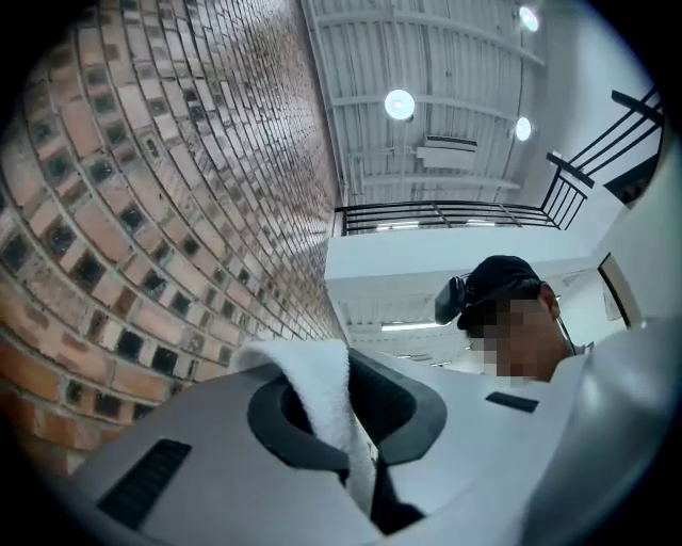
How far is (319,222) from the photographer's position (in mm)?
1527

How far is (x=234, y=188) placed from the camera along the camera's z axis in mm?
436

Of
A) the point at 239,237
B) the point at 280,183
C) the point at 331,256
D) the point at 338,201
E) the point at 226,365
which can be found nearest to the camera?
the point at 226,365

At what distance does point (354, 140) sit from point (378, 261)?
350.8cm

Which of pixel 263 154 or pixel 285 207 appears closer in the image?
pixel 263 154

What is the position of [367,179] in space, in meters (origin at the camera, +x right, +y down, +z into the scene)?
(0.732, -2.503, 4.011)

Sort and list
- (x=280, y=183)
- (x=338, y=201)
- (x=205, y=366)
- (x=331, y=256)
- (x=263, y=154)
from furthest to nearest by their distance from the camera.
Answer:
(x=338, y=201) → (x=331, y=256) → (x=280, y=183) → (x=263, y=154) → (x=205, y=366)

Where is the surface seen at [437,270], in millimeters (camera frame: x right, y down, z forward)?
(925, -9, 1396)

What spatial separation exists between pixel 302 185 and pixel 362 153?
3453 mm

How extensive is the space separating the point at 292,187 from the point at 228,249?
66.7 cm

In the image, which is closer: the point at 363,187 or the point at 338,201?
the point at 338,201

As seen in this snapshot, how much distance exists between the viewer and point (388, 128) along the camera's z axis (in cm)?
298.8

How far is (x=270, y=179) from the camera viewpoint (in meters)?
0.652

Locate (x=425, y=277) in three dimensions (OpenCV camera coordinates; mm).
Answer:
(843, 64, 1477)

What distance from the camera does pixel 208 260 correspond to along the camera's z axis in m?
0.345

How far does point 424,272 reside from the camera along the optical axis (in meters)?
1.419

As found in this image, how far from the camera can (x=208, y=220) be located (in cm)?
34.3

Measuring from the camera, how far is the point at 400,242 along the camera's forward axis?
167.3cm

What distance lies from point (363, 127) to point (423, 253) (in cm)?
353.9

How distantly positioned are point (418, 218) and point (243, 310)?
2.896 metres

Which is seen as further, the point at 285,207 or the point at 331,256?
the point at 331,256

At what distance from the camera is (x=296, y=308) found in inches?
34.45

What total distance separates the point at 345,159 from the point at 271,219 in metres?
3.900
